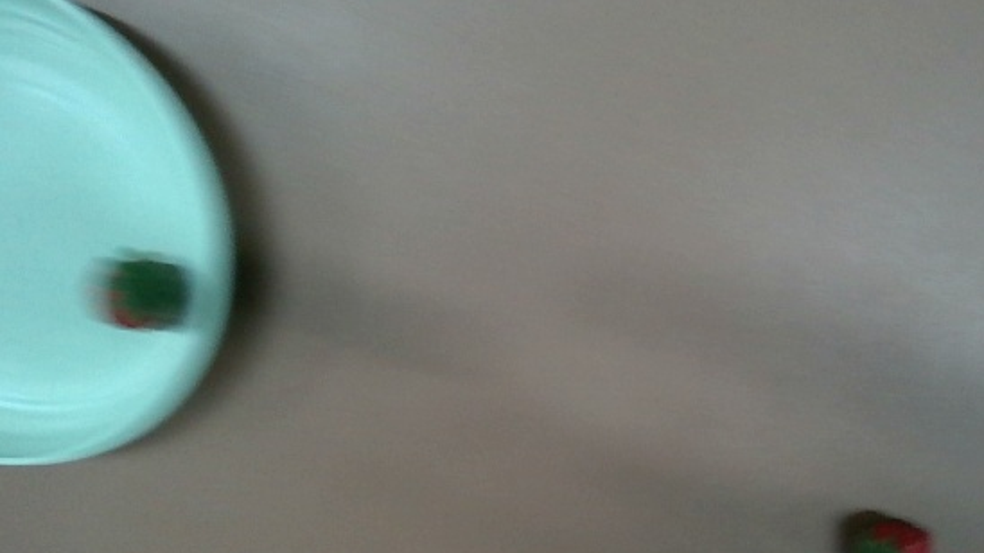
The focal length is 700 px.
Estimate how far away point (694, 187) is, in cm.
29.6
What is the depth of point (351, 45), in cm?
28.1
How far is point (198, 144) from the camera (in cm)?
28.3
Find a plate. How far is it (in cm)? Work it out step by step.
Pixel: (110, 176)
Opposite edges: (116, 33), (116, 446)
Size in the image = 446 - 33 = 413 px
Real size ≈ 16.6 cm
Distance = focal length × real size / size in the image = 700 × 16.6 / 413 = 28.1 cm
